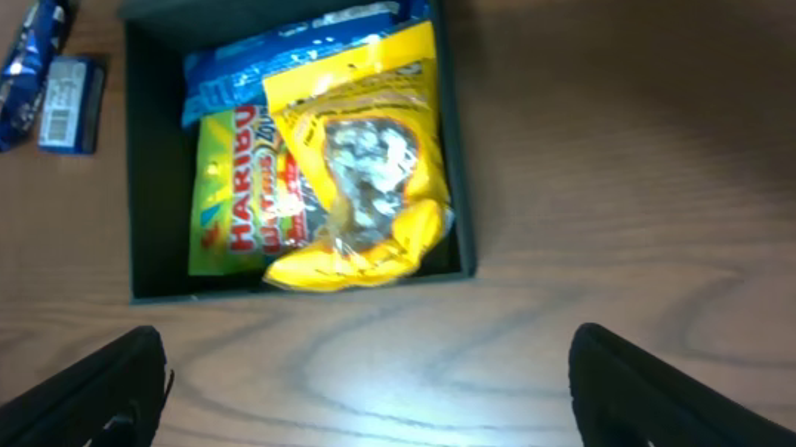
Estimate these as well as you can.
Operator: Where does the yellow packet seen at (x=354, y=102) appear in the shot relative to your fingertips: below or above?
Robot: above
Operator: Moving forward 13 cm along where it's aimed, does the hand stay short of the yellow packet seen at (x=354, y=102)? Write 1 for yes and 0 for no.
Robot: 1
